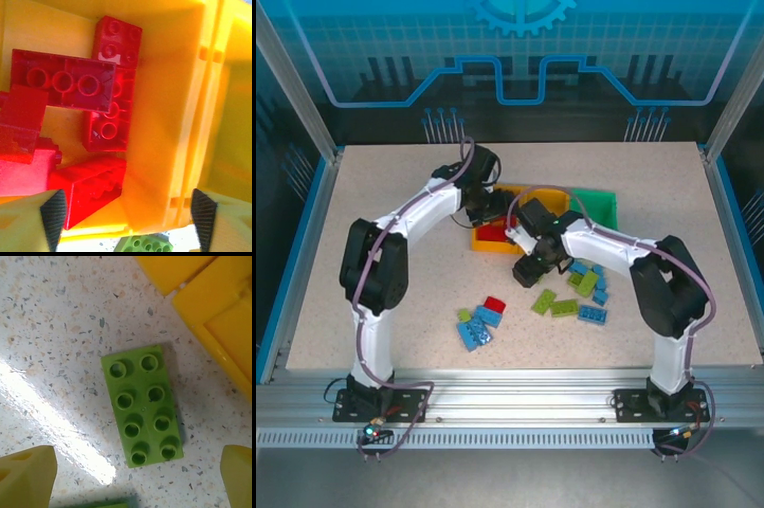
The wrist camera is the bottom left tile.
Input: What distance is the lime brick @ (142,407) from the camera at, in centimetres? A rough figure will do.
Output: about 12 cm
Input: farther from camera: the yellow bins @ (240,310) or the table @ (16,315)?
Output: the table
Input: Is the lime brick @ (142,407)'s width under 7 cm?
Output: yep
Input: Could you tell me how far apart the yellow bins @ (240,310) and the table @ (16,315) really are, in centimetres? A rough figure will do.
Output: about 11 cm
